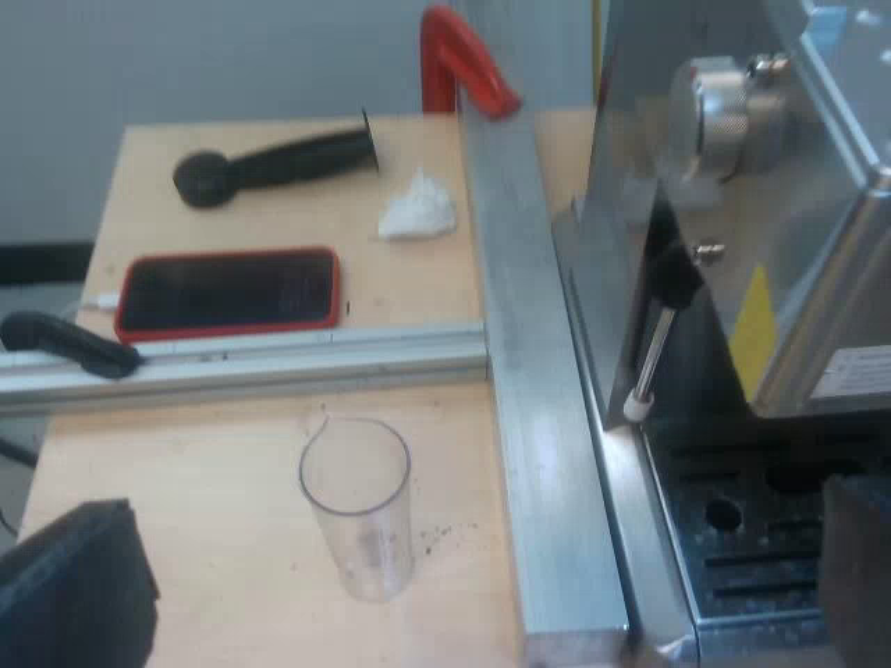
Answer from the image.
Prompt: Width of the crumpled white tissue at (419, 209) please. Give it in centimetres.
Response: Around 5.0 centimetres.

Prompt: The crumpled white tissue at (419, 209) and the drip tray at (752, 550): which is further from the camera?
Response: The crumpled white tissue.

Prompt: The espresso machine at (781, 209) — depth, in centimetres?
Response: Around 24.0 centimetres.

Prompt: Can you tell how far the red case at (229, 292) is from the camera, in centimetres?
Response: Around 58.3 centimetres.

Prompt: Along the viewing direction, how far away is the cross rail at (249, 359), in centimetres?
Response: Around 53.4 centimetres.

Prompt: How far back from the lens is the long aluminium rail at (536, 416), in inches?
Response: Around 18.9 inches.

